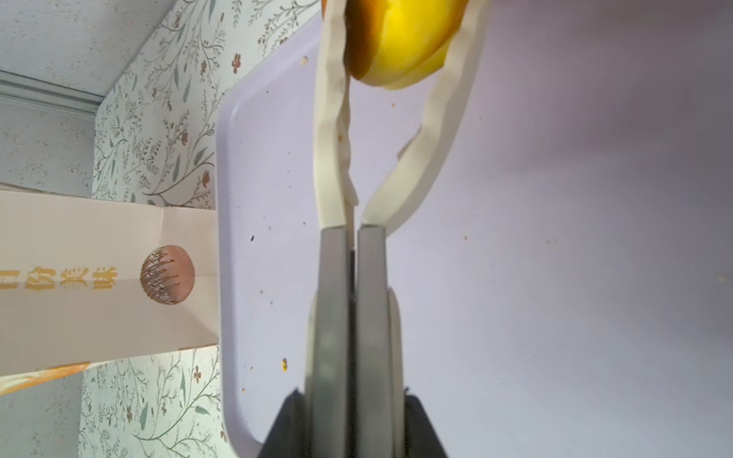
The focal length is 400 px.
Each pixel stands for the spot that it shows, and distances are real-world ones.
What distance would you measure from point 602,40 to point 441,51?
8.1 cm

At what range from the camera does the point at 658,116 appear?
138mm

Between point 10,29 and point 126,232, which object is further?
point 10,29

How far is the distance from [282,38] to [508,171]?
0.216 m

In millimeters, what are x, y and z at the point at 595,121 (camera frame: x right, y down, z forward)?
(87, -39, 151)

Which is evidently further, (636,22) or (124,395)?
(124,395)

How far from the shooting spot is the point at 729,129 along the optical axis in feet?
0.414

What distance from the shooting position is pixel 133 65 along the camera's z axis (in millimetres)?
560

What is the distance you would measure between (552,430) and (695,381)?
5.2cm

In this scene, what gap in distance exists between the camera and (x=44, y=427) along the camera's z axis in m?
0.662

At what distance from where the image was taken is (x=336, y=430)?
3.07 inches

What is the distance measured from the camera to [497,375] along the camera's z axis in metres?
0.176

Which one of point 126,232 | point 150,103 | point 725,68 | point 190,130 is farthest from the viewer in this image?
point 150,103

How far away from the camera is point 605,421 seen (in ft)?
0.492

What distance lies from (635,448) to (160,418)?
0.434m

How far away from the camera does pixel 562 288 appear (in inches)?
6.26

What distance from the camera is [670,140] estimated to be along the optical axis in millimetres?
136

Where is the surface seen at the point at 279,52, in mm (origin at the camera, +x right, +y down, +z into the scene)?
(-65, -123, 281)

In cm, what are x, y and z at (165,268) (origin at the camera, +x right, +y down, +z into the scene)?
(-16.5, 2.9, 32.1)

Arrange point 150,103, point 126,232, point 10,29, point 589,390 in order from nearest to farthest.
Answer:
point 589,390 → point 126,232 → point 150,103 → point 10,29

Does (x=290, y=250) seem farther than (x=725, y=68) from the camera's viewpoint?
Yes

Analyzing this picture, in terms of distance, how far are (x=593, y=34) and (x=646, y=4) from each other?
0.018 meters

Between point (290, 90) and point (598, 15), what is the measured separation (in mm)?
199
